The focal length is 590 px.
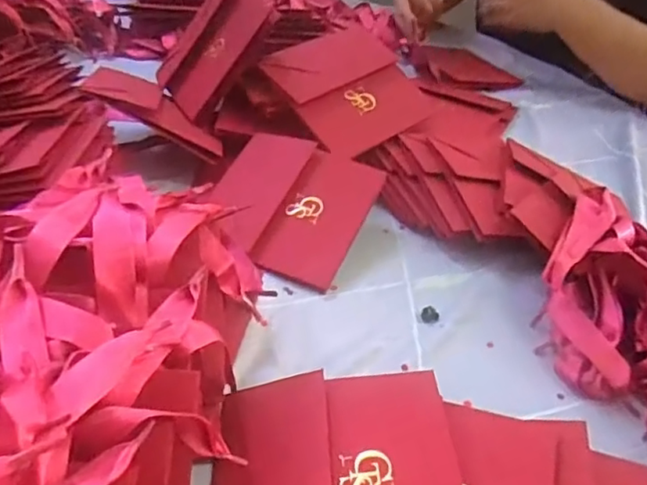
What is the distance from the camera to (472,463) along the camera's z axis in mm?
341

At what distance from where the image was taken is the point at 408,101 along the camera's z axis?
2.097 feet

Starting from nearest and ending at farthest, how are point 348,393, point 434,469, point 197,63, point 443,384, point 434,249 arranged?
1. point 434,469
2. point 348,393
3. point 443,384
4. point 434,249
5. point 197,63

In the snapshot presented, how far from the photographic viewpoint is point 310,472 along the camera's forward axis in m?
0.32

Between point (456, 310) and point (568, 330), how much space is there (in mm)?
84

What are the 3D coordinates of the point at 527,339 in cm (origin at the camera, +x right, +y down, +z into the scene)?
(15.9, 7.6, 46.0)

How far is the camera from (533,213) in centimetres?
52.3

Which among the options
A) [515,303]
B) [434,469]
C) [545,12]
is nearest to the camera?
[434,469]

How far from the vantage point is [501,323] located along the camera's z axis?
47.0 cm

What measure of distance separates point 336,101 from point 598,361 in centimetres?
34.8

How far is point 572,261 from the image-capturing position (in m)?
0.47

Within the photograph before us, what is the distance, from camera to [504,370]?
0.44 m

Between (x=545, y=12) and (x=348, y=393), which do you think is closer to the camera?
(x=348, y=393)

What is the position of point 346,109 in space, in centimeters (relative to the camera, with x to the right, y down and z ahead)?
(2.4, -13.6, 60.7)

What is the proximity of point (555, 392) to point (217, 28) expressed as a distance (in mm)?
493

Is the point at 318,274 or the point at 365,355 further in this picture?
the point at 318,274

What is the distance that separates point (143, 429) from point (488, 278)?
1.090 feet

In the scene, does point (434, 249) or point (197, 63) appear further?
point (197, 63)

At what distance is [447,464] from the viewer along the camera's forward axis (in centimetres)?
33.2

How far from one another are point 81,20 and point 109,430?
2.392ft

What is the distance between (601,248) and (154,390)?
36.0 cm

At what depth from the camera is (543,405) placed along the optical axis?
16.48 inches

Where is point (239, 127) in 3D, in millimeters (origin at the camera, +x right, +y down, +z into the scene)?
(-88, -120, 612)
